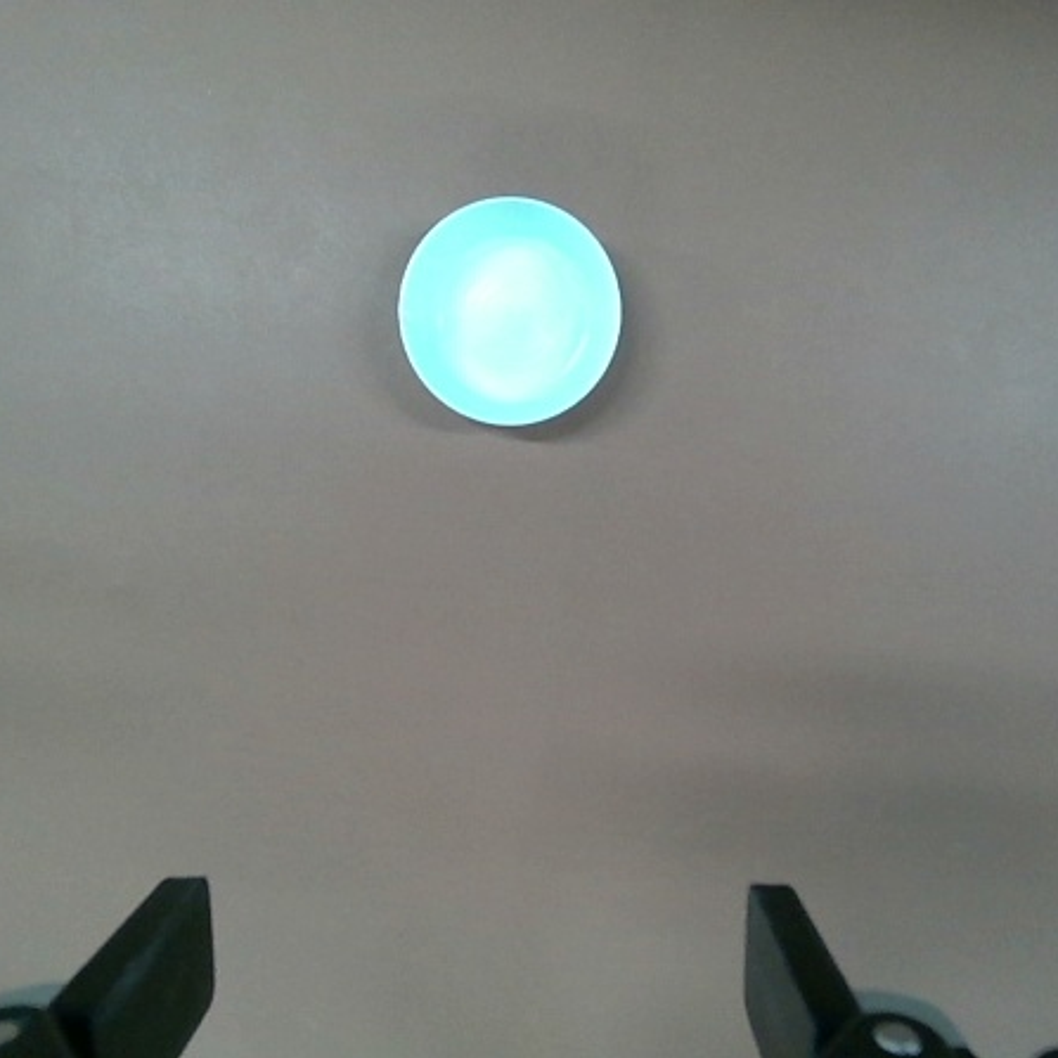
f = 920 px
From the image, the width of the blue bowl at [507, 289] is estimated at 12.2 cm.
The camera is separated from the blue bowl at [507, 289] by 52.5 cm.
